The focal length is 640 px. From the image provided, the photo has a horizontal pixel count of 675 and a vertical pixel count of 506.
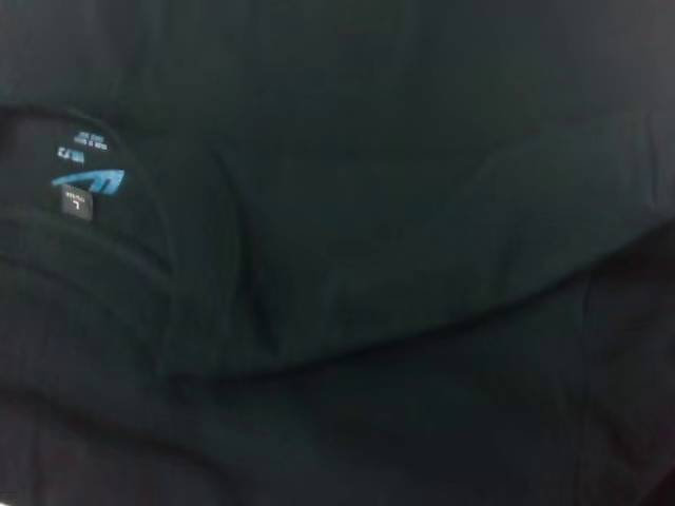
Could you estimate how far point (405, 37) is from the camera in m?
0.281

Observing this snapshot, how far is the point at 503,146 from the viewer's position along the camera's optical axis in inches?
9.69

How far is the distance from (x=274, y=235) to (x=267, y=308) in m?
0.032

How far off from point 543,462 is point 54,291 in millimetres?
221

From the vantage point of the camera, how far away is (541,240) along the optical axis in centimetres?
22.8

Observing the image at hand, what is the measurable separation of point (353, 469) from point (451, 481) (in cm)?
3.4

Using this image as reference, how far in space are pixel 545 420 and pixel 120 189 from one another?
0.213m

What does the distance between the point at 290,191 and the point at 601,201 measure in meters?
0.122

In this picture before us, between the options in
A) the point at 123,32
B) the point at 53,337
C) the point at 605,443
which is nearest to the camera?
the point at 605,443

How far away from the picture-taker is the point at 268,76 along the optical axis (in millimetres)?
299

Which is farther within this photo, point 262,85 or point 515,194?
point 262,85

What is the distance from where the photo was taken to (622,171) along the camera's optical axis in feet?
0.746

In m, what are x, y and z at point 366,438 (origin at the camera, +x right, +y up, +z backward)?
(0.008, -0.064, -0.223)

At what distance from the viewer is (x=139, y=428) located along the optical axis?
0.254 m

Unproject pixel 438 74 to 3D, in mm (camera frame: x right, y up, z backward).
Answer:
(39, 75, -268)

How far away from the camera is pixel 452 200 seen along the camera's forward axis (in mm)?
245

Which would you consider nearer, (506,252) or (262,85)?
(506,252)

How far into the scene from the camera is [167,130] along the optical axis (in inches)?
12.14

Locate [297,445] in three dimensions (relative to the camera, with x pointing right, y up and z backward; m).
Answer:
(-0.016, -0.068, -0.230)

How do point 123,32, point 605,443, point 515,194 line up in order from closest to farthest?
1. point 605,443
2. point 515,194
3. point 123,32

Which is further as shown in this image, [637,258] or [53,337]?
[53,337]

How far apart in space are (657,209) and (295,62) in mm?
167

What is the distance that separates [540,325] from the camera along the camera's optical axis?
21.8 cm
